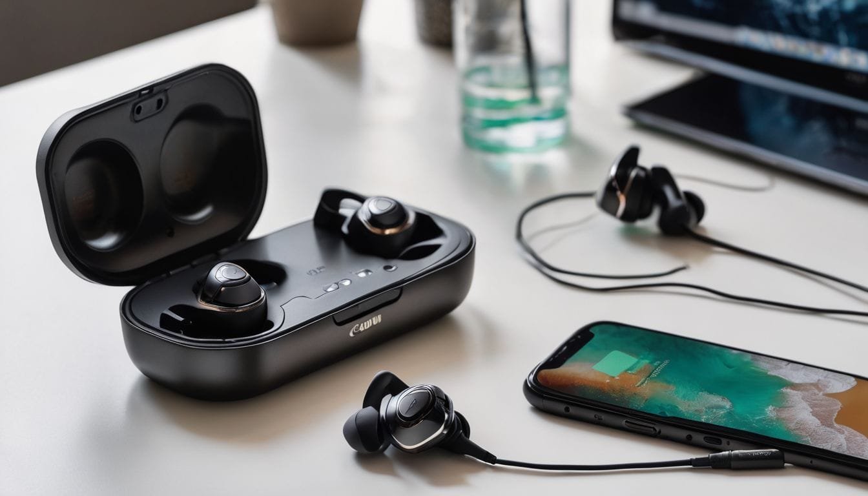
Checking: how far is the cable connector plug @ [742, 460] from my camera right now?
A: 39.3 centimetres
B: 24.2 centimetres
A

The wired earbud @ [451, 430] and the black charging case @ [203, 214]: which one is nearer to the camera?
A: the wired earbud
B: the black charging case
A

depth from camera for the earbud ear hook @ [333, 208]
A: 68.2 centimetres
B: 47.5 centimetres
B

In three-dimensional space, how far apart are the earbud ear hook @ [333, 208] and the cable connector plug @ [742, 460]?
A: 67.4 centimetres
B: 15.8 centimetres
C: 32.6 centimetres
B

What's the distance to the open charging case lid @ [154, 175] from the camera position?
A: 45.7 centimetres
B: 97.5 centimetres
A

Camera distance of point [141, 303]?
A: 20.6 centimetres
B: 43.0 centimetres
C: 9.9 centimetres
B

How far is the wired earbud @ [451, 430] from the black charging case @ [203, 214]?
A: 41.4 centimetres
B: 12.3 centimetres
C: 22.6 centimetres
B

